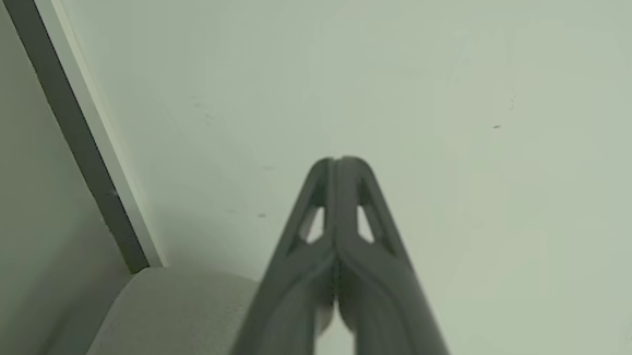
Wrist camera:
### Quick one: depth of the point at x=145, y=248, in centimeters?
81.3 cm

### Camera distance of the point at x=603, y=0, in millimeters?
546 mm

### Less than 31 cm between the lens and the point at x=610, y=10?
no

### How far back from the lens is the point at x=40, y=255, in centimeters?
69.7 cm

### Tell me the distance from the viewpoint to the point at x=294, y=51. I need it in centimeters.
62.2 cm

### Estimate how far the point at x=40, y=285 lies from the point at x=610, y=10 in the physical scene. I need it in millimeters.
761 mm

